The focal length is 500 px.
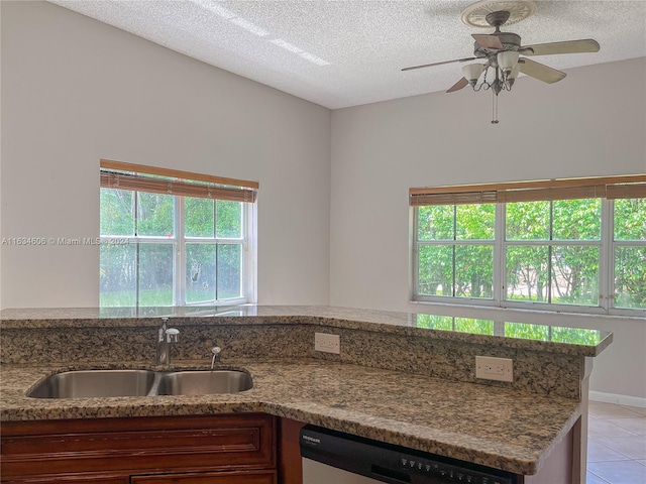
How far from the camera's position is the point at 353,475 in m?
1.34

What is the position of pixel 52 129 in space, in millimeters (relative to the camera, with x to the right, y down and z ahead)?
(-1791, -747, 3312)

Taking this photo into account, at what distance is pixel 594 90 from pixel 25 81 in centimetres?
435

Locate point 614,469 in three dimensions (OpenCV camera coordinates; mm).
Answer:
(1778, 1390, 3049)

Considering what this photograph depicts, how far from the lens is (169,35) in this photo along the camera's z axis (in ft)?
12.2

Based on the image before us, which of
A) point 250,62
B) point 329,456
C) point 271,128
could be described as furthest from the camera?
point 271,128

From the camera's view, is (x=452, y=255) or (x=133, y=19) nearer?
(x=133, y=19)

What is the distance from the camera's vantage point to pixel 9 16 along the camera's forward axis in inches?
122

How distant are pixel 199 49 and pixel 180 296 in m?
2.03

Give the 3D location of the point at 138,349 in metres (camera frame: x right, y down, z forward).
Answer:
(-0.77, 0.45, 2.07)

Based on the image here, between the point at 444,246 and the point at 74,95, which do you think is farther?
the point at 444,246

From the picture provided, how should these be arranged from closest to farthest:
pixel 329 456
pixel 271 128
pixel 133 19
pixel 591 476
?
pixel 329 456, pixel 591 476, pixel 133 19, pixel 271 128

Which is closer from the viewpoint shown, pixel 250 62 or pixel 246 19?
pixel 246 19

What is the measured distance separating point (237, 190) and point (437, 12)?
7.72ft

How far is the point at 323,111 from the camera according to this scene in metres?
5.69

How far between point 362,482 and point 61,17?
11.3 ft

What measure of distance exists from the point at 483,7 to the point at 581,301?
2.76 m

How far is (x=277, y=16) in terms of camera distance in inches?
131

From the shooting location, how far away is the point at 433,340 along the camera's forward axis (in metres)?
1.83

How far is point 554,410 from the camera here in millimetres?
1454

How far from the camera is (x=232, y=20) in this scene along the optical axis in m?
3.42

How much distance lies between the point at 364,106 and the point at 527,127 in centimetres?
176

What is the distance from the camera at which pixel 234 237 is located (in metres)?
4.82
